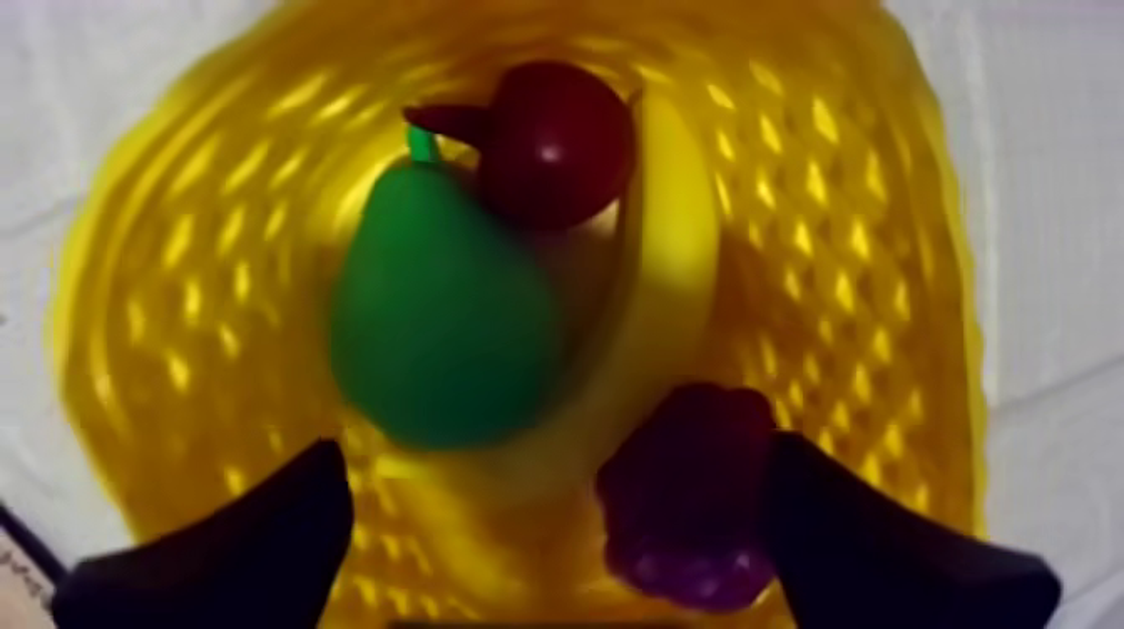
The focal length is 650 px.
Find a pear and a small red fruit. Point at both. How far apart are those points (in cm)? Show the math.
Pear: pixel (439, 308), depth: about 15.7 cm
Small red fruit: pixel (552, 143), depth: about 15.6 cm
Offset in the image plane: about 4.9 cm
Depth offset = 15.7 - 15.6 = 0.1 cm
Total distance = sqrt(offset in the image plane^2 + depth offset^2) = sqrt(4.9^2 + 0.1^2) = 4.9 cm
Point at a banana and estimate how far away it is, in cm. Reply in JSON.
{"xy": [669, 285], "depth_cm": 18.2}
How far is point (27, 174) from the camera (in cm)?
18.3
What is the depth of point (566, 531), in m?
0.21
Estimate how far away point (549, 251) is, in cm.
19.1
